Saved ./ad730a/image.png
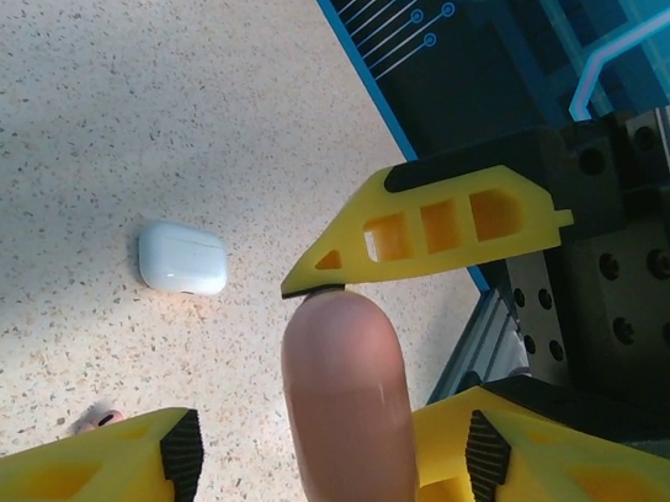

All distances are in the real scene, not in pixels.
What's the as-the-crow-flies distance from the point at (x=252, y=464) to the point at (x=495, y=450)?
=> approx. 0.251 metres
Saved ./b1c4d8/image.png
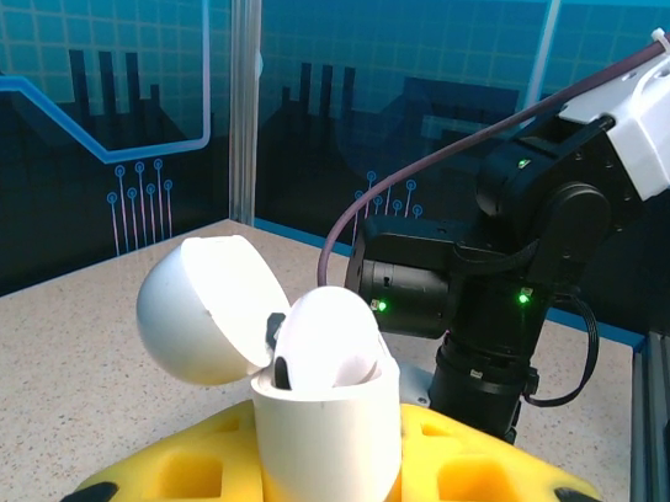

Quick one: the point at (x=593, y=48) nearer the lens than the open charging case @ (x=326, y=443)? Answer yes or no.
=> no
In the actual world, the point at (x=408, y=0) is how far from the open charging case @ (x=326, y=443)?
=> approx. 0.770 metres
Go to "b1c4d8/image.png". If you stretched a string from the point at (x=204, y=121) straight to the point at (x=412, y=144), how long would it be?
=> approx. 0.369 metres
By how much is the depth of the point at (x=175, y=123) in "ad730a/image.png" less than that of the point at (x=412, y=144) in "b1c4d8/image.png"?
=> 0.411 metres
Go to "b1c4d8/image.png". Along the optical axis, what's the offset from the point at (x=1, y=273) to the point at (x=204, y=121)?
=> approx. 0.235 metres
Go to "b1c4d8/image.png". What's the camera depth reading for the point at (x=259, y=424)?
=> approx. 0.065 metres
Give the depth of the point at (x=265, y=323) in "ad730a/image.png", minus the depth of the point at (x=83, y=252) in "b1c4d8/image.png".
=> -0.365 metres
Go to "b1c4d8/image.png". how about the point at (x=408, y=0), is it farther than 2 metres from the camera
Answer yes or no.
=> no
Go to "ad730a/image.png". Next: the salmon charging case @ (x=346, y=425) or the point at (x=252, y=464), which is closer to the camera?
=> the salmon charging case @ (x=346, y=425)
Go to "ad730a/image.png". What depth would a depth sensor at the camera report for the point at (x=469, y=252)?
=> approx. 0.104 metres
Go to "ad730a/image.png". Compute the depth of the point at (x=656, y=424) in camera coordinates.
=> approx. 0.105 metres
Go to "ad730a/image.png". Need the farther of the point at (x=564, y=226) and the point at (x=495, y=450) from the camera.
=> the point at (x=564, y=226)
